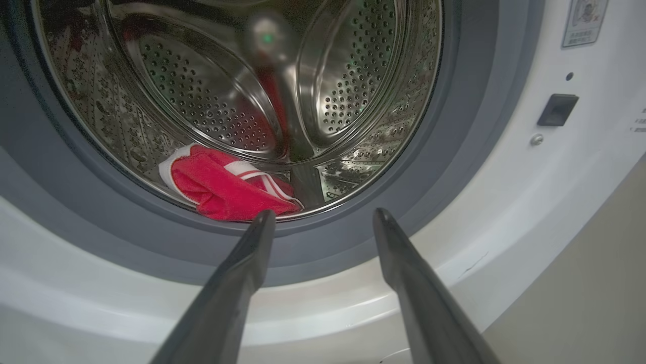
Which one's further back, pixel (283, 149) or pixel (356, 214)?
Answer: pixel (283, 149)
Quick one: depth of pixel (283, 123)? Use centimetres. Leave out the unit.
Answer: 48.8
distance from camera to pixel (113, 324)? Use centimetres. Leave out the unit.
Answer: 21.8
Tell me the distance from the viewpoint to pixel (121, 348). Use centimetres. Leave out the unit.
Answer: 24.0
